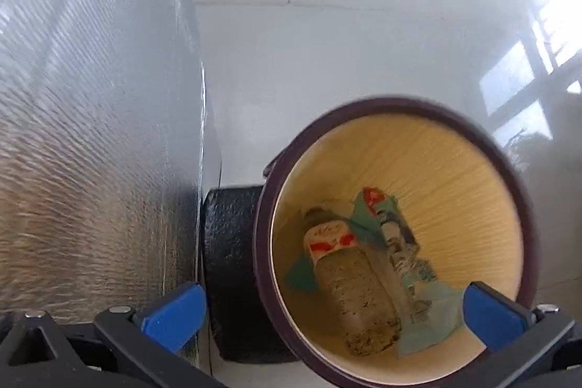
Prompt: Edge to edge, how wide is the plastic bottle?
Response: 5.8 cm

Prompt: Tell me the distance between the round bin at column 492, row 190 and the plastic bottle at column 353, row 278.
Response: 16.7 cm

